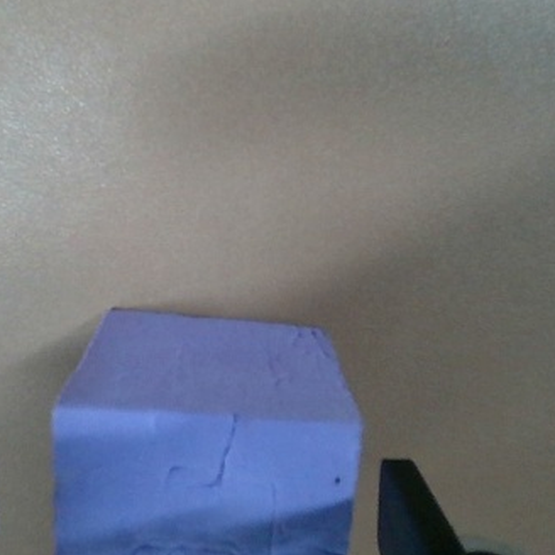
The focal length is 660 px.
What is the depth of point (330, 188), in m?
0.18
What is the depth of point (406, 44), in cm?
17.3
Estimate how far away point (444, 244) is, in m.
0.18
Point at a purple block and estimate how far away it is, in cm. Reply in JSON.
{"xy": [210, 432], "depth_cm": 13.1}
